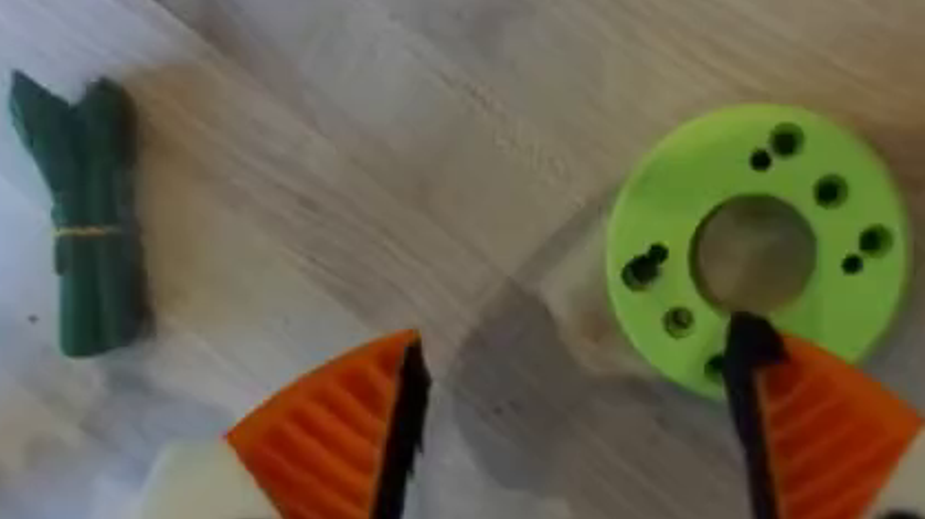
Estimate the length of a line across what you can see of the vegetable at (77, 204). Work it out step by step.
True size ≈ 8.8 cm
Edge pixels: (72, 103), (87, 357)
Size in pixels = √((87 − 72)² + (357 − 103)²) = 254 px
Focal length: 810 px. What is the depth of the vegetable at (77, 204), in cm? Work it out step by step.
Distance = focal length × true size ÷ size in pixels = 810 × 8.8 ÷ 254 = 28.1 cm
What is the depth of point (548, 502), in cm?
28.5
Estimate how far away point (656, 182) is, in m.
0.244
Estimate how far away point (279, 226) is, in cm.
28.9
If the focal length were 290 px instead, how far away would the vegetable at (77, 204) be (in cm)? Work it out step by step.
Distance = focal length × true size ÷ size in pixels = 290 × 8.8 ÷ 254 = 10.0 cm
